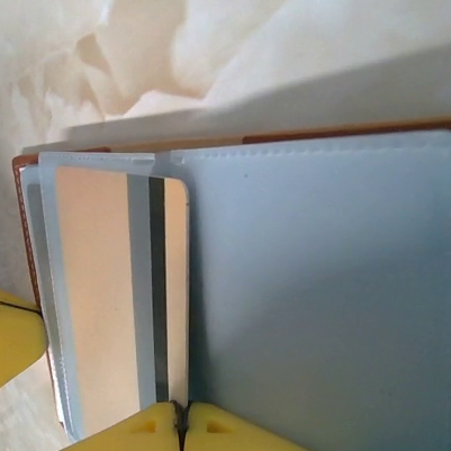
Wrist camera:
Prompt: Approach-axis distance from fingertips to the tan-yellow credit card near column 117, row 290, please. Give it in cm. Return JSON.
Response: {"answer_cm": 2.3}

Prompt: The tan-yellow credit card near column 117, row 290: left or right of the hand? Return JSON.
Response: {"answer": "left"}

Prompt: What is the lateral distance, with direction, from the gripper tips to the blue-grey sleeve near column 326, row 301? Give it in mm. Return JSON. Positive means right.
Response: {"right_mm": 20}

